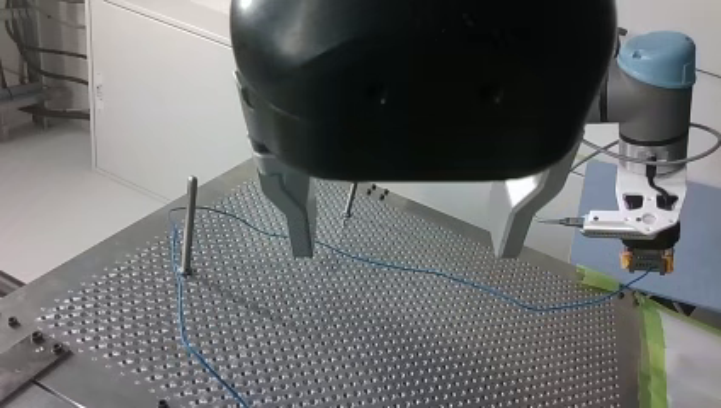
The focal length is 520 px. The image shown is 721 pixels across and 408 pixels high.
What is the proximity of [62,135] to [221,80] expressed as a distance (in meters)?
1.03

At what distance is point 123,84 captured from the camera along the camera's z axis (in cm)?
185.1

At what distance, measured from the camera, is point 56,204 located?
1.85 m

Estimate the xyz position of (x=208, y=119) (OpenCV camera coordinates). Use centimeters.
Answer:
(-54.2, -34.4, 177.4)

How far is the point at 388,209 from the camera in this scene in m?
1.04

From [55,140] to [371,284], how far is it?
6.476 ft

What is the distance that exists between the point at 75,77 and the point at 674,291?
7.474 ft

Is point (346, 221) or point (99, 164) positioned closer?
point (346, 221)

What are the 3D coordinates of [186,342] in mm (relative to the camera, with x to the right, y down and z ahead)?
(-218, 148, 626)

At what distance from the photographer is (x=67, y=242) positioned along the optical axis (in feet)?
5.62

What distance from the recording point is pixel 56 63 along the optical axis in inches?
84.43

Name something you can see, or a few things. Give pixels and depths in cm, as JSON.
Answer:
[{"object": "upright post", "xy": [187, 225], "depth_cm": 70.1}]

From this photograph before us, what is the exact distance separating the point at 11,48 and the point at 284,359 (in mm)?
2098

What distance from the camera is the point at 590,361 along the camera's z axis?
0.80m

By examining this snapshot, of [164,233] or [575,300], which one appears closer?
[164,233]

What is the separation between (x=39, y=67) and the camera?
2.13 m

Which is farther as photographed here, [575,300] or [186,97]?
[186,97]

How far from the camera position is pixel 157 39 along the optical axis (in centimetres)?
171.5
